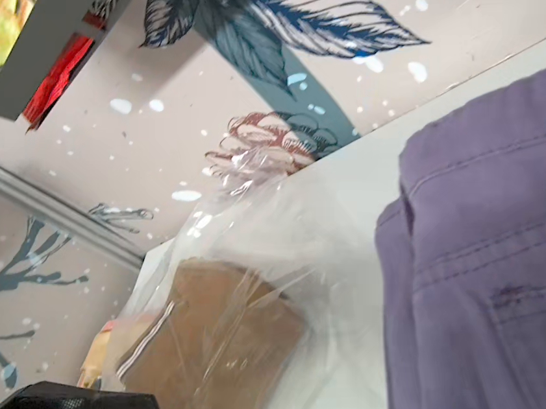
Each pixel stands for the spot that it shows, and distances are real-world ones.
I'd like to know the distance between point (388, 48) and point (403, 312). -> 40.1 cm
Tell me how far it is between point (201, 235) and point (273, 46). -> 36.6 cm
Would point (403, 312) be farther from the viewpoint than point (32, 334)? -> no
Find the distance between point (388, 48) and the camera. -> 54.3 cm
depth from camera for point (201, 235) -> 81.3 cm
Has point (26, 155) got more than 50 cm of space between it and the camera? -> yes
